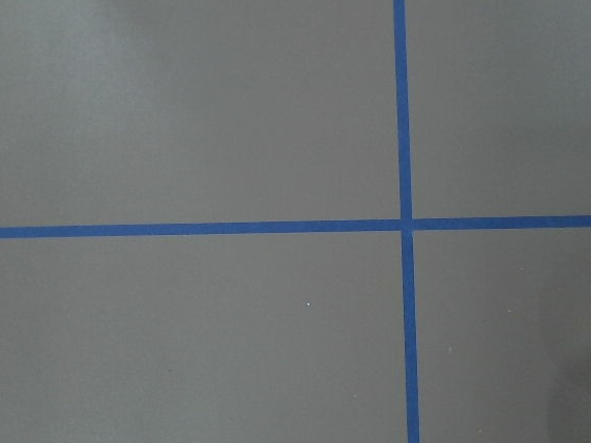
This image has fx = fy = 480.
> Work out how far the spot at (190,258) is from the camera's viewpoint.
Approx. 42.5 cm.
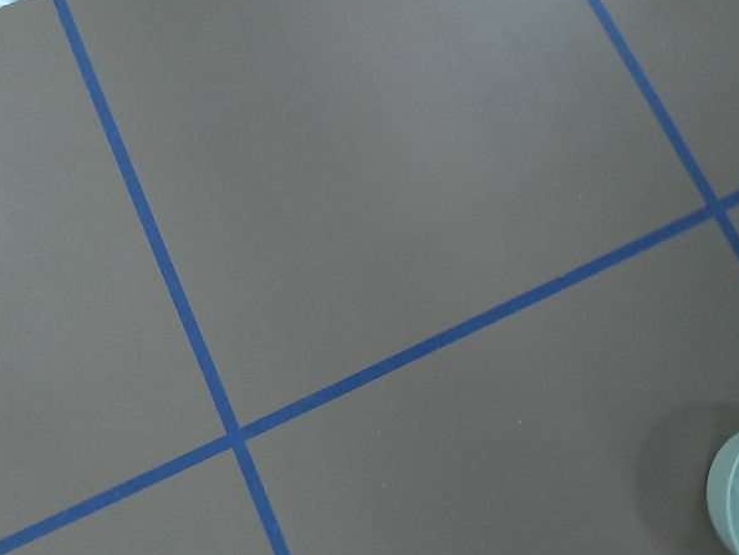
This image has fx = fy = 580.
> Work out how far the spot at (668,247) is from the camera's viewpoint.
Approx. 45.2 cm.
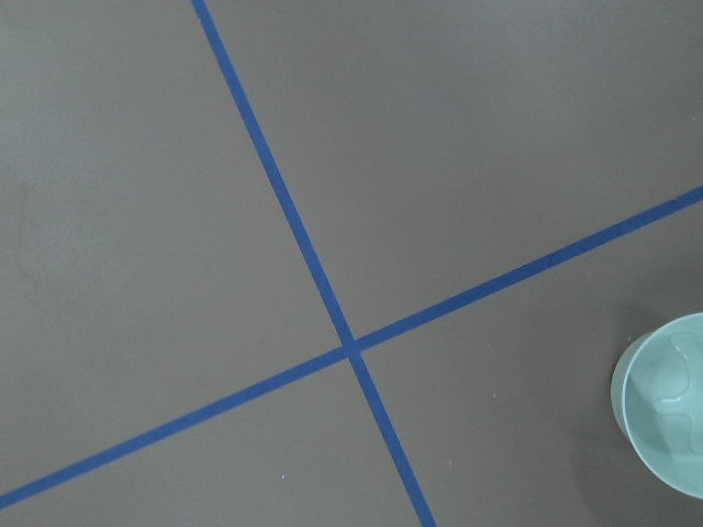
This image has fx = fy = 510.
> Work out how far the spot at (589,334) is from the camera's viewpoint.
Approx. 38.5 cm.
